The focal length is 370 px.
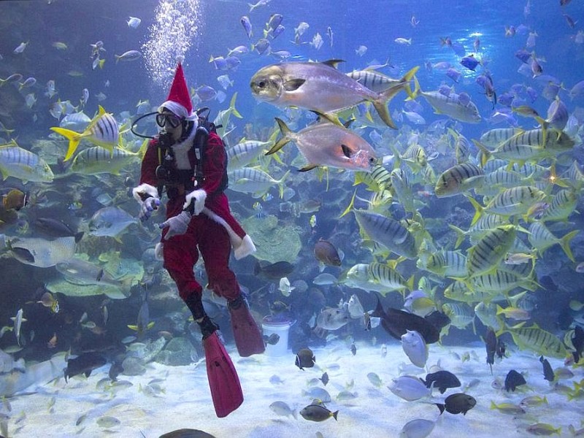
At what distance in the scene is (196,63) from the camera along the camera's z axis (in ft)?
116

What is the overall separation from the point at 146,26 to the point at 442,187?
25.4 metres

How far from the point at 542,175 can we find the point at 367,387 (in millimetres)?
4615

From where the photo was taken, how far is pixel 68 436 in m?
3.98

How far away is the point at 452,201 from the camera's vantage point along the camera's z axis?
10406mm

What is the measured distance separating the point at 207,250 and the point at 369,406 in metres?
3.21

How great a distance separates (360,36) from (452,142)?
56.8ft

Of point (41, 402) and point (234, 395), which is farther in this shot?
point (41, 402)

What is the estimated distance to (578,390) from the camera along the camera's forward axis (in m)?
4.77

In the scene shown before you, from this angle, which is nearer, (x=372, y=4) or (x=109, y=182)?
(x=109, y=182)

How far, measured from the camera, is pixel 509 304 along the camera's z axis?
6387 millimetres

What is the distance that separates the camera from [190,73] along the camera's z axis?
3697cm

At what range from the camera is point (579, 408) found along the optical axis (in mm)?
4754

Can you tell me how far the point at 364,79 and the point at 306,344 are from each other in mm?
6445

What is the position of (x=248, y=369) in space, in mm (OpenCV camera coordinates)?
(-791, 2744, 6816)

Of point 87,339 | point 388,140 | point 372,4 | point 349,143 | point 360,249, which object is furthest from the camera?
point 372,4

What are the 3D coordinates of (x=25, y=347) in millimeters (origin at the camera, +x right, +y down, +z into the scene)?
(-4442, 2145, 6234)

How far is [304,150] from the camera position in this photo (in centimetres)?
260

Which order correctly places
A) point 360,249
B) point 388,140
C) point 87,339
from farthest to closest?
point 388,140, point 360,249, point 87,339

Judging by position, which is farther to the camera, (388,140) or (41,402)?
(388,140)

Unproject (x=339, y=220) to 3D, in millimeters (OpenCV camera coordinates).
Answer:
(1258, 29, 9852)

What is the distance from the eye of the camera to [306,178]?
10688mm

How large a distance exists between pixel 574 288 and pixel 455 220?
295 cm
